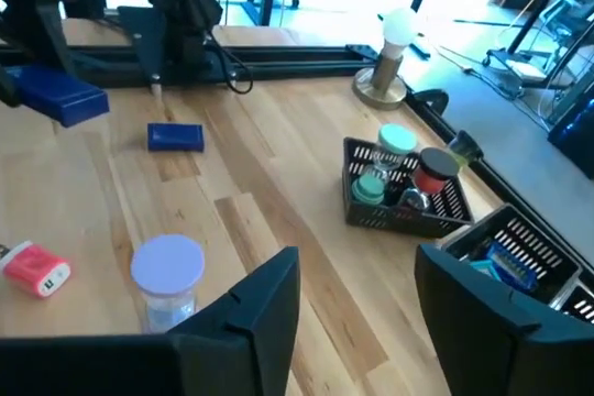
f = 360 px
Does hugging the left side of the frame give more or less clearance from the basket at 435,223 than hugging the right side?
[a] more [b] less
=> [a] more
Which way should the gripper drift, left or right, to steer clear of the blue block at 57,95?
[a] left [b] right
=> [b] right
If this photo were flipped left-to-right, on which side would the blue block at 57,95 appear, left or right?
[a] left [b] right
=> [b] right
